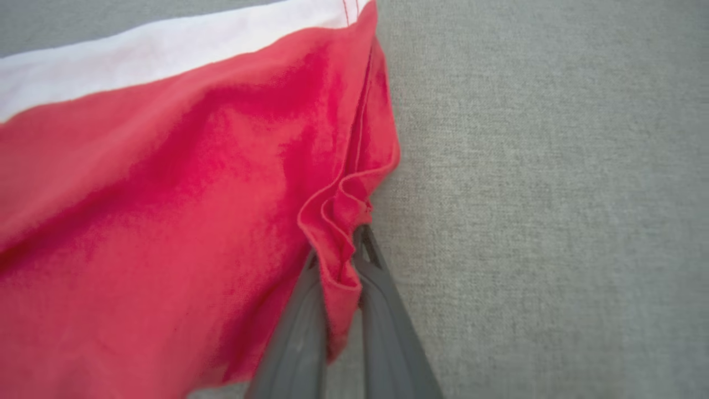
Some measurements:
[request] For my depth test, please say which of point <212, 27> and point <610, 251> is the farther object. Tell me briefly.
[reply] Looks like point <212, 27>.
[request] Work out how far point <272, 116> is from the camera's viewpoint. Answer in a sentence.
[reply] I'd estimate 5.0 inches.
[request] What's nearer the camera in this picture, point <639, 139> or point <654, 321>? Tell me briefly.
[reply] Looks like point <654, 321>.
[request] What's the camera's distance to point <583, 241>? Tell me briefly.
[reply] 4.2 inches, roughly.
[request] Need depth of point <493, 108> from the camera. Tell me briefly.
[reply] 5.0 inches or so.
[request] What's the distance between point <272, 116> and point <212, 27>? Tell me briefly.
[reply] About 3.5 inches, straight-line.
[request] If you stretched a string from point <610, 251> straight to point <639, 139>, how long would it be? Tell me briefly.
[reply] approx 2.3 inches
[request] How far does point <493, 108> sit from point <583, 241>? Answer in a sentence.
[reply] It's about 2.7 inches.
